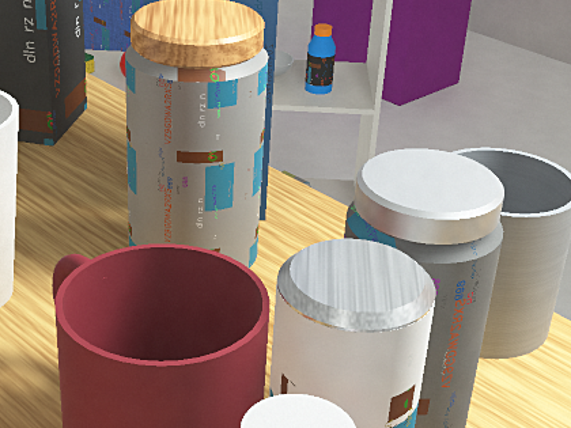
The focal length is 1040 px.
Give me the depth of the can located at (358, 360). (in centimetres) Use a full sentence. -> The can located at (358, 360) is at a depth of 33.6 cm.
Which one is more in the foreground, the spot at (306, 377) or the spot at (211, 326)? Use a full sentence. -> Comparing how far the spot at (306, 377) and the spot at (211, 326) are from the camera, the nearer is the spot at (306, 377).
I'm wondering how far the mug located at (151, 406) is from the spot at (363, 84). (in centimetres) Use a full sentence. -> A straight line from the spot at (363, 84) to the mug located at (151, 406) would be 154.8 cm long.
Out of the mug located at (151, 406) and the spot at (279, 310), which one is the farther away? Use a full sentence. -> Between the mug located at (151, 406) and the spot at (279, 310), the greater distance from the camera belongs to the mug located at (151, 406).
Who's farther from the camera here, the spot at (363, 84) or the spot at (309, 295)? Use a full sentence. -> Between the spot at (309, 295) and the spot at (363, 84), the one that lies farther from the camera is the spot at (363, 84).
I want to know how far the spot at (413, 222) is from the camera. (in centimetres) Use a full sentence. -> The spot at (413, 222) has a depth from the camera of 40.2 cm.
So how far away from us is the spot at (137, 141) in this picture, in centimetres? Use a full sentence. -> From the viewpoint of this photo, the spot at (137, 141) is 54.0 cm away.
